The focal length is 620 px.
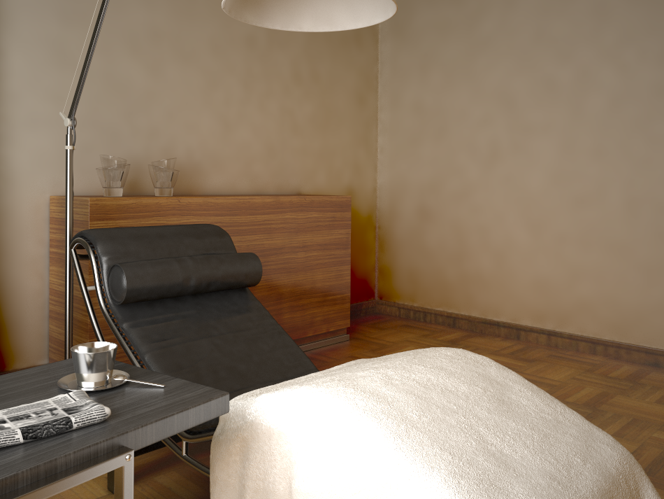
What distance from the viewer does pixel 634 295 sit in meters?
3.48

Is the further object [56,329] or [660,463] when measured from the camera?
[56,329]

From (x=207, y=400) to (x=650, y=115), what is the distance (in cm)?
303

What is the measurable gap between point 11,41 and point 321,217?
1.84 meters

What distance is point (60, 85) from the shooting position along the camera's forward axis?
289 centimetres

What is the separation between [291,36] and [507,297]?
2.19m

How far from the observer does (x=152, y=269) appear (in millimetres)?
2010

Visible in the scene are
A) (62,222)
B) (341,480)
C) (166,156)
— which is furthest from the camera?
(166,156)

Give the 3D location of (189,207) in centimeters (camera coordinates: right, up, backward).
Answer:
(-69, 20, -297)

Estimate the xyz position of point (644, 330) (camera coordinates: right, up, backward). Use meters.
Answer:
(1.71, -0.44, -3.46)

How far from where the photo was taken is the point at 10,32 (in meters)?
2.70

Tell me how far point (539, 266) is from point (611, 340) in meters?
0.57

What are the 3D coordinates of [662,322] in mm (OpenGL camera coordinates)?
(1775, -386, -3399)

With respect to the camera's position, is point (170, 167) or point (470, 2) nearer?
point (170, 167)

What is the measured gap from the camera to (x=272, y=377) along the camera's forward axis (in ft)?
6.66

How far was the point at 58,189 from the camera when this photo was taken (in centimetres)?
294

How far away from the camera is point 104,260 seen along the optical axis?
2047 millimetres

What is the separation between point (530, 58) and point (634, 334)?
1726 millimetres

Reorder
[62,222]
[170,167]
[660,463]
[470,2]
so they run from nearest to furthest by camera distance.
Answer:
[660,463]
[62,222]
[170,167]
[470,2]

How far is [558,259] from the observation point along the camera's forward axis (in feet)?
12.3

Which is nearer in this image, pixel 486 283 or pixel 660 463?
pixel 660 463

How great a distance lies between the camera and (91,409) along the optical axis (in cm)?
116

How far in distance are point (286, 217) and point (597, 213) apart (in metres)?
1.79
